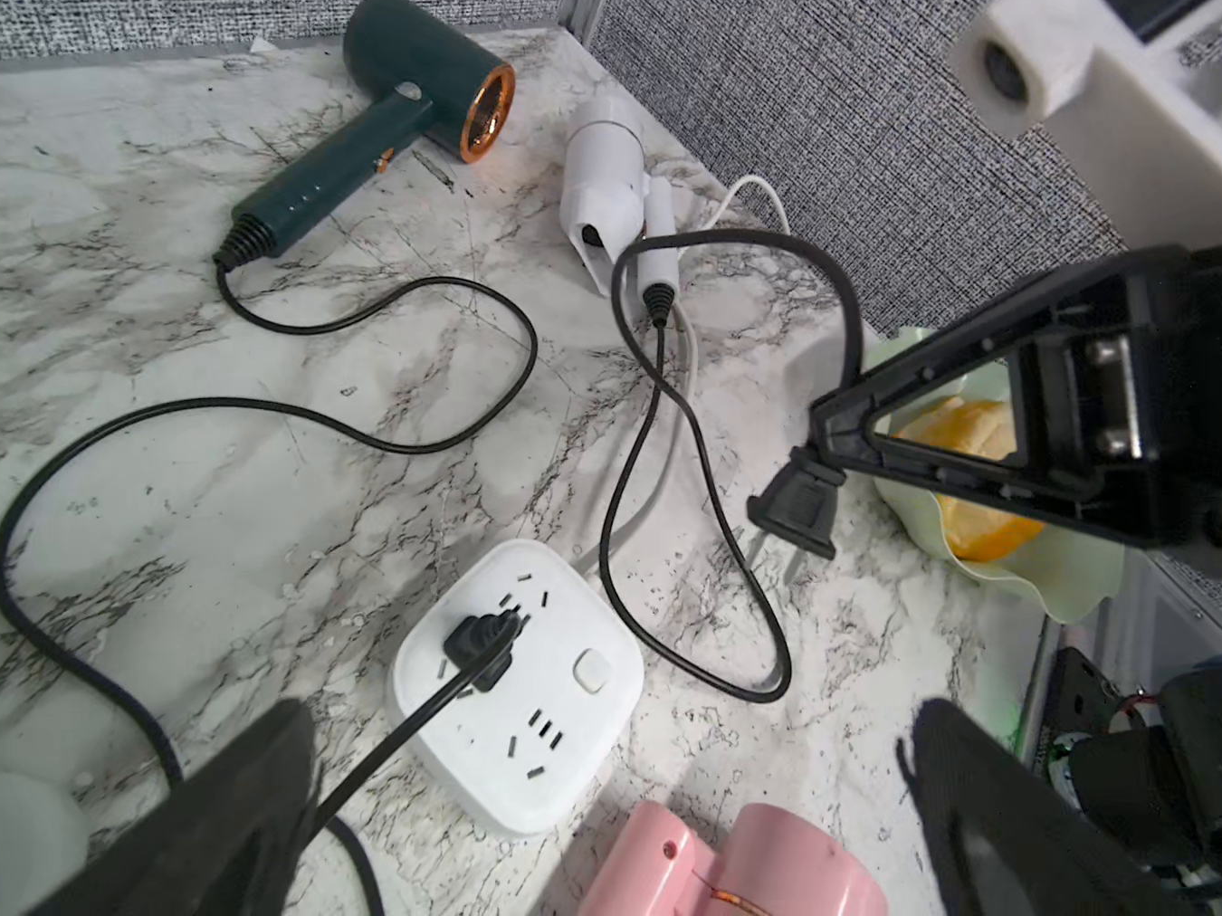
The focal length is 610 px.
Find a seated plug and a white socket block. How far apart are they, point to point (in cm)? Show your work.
Seated plug: pixel (479, 638), depth: about 24.0 cm
White socket block: pixel (466, 757), depth: about 23.9 cm
Offset across the image: about 4.3 cm
Depth offset = 24.0 - 23.9 = 0.1 cm
Distance = sqrt(offset across the image^2 + depth offset^2) = sqrt(4.3^2 + 0.1^2) = 4.3 cm
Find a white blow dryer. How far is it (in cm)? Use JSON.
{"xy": [606, 206], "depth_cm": 41.9}
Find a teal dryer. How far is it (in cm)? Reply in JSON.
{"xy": [409, 75], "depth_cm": 42.5}
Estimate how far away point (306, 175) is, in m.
0.36
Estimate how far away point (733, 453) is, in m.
0.42
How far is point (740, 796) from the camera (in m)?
0.30
